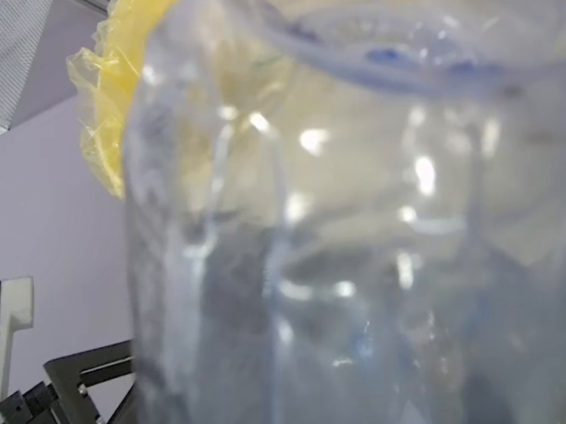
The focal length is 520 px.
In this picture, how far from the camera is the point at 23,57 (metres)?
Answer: 0.605
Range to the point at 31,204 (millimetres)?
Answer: 760
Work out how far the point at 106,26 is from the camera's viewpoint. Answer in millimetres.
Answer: 345
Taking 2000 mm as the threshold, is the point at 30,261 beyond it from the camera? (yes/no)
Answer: No.
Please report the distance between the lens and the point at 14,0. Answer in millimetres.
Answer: 598
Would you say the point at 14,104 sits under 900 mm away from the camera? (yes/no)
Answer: Yes.
